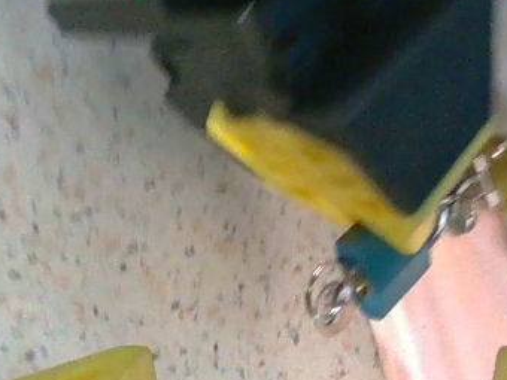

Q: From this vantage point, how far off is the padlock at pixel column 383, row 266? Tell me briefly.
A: Depth: 147 millimeters.
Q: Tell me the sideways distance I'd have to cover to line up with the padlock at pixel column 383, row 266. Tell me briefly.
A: 16 millimeters right, more or less.
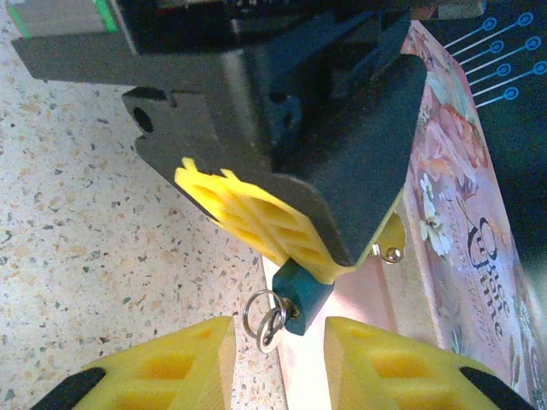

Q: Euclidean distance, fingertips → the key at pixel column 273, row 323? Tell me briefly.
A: Estimated at 10 millimeters.
